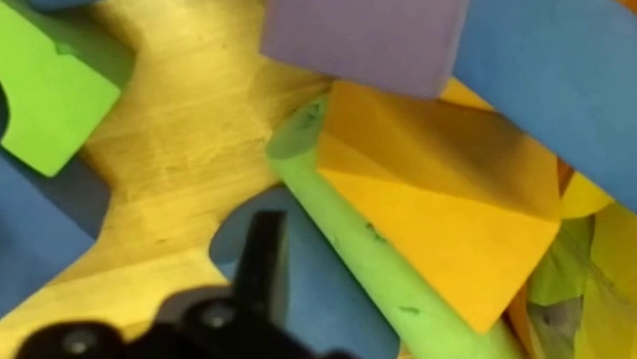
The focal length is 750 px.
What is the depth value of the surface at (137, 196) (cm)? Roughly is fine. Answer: Approximately 28 cm.
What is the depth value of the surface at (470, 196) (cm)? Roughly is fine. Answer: Approximately 22 cm.
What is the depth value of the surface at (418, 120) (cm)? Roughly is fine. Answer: Approximately 23 cm.
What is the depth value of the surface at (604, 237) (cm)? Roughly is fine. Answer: Approximately 25 cm.
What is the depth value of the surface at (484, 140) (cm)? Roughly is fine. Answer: Approximately 23 cm.
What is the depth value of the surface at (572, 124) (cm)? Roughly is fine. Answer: Approximately 17 cm.
